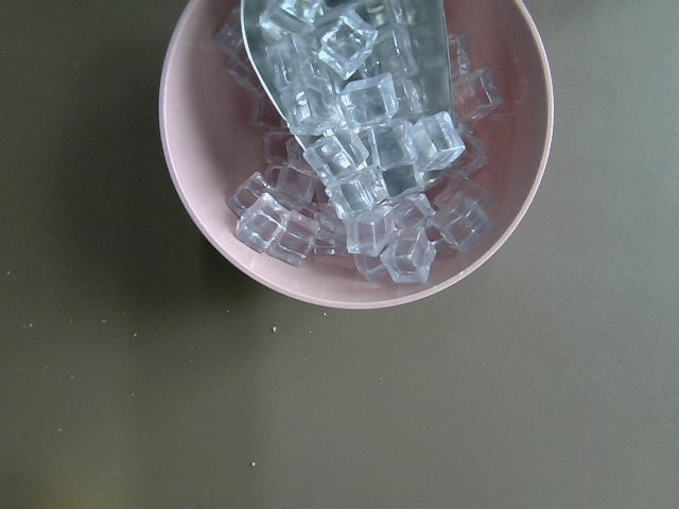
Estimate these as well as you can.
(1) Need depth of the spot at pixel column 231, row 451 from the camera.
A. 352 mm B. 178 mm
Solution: A
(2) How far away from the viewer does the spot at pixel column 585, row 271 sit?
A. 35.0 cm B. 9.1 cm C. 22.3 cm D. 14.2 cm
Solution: A
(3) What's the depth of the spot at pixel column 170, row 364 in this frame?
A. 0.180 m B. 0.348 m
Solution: B
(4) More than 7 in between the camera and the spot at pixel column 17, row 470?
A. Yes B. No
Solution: A
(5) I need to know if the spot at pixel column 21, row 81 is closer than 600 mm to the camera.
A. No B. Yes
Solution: B
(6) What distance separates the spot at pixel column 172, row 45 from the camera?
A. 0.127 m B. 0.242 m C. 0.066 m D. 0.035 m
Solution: B
